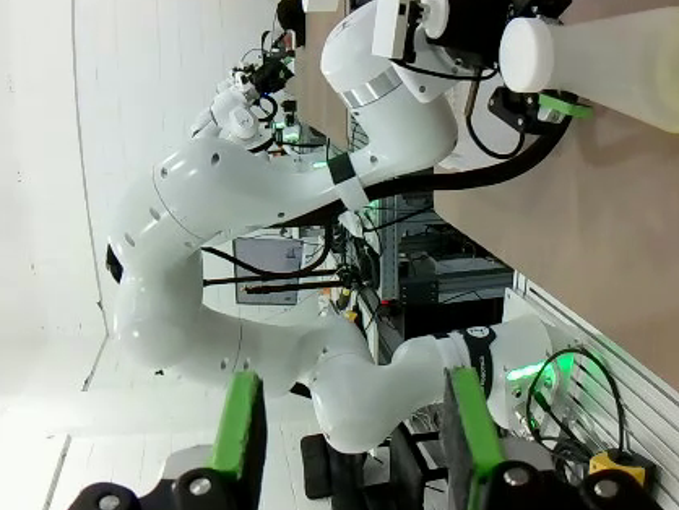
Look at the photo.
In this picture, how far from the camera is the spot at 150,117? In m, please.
4.296

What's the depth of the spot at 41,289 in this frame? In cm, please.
437.6

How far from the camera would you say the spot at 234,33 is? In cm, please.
432.0

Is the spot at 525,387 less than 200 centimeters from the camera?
Yes.

